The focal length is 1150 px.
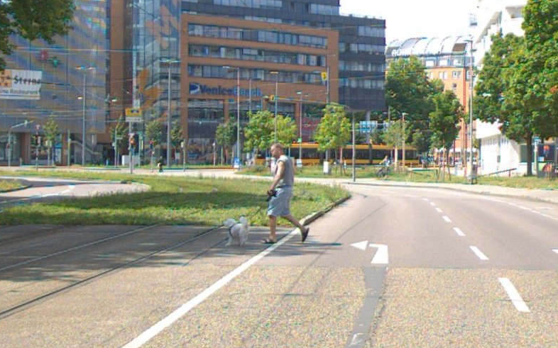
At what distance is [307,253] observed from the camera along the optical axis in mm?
18094

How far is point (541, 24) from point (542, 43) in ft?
3.44

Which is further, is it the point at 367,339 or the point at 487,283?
the point at 487,283

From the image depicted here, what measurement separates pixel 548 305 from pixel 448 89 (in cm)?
6775

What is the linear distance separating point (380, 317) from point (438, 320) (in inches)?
23.3

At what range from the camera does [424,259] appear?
1692 centimetres

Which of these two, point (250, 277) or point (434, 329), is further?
point (250, 277)

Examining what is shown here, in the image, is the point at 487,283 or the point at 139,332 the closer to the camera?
the point at 139,332

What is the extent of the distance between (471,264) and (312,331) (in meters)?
6.58

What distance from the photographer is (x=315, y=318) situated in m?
11.2

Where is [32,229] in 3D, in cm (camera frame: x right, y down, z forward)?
(-481, 104, 2335)

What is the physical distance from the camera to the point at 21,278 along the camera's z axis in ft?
48.3

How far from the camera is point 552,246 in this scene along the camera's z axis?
2080cm

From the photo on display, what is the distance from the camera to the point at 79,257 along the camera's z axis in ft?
57.8

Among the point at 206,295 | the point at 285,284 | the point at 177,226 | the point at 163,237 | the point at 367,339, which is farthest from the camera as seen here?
the point at 177,226

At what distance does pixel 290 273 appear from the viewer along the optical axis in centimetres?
1514

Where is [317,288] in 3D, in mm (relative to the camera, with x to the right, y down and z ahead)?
(457, 1274, 13400)

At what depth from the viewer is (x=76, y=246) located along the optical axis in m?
19.7

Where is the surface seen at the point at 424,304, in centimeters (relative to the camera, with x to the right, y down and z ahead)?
(153, 131, 1199)

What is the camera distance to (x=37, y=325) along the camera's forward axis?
35.5ft

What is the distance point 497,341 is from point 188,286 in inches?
191

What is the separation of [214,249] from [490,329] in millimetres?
8726

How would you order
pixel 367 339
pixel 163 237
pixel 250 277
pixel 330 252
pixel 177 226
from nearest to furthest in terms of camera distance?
pixel 367 339, pixel 250 277, pixel 330 252, pixel 163 237, pixel 177 226
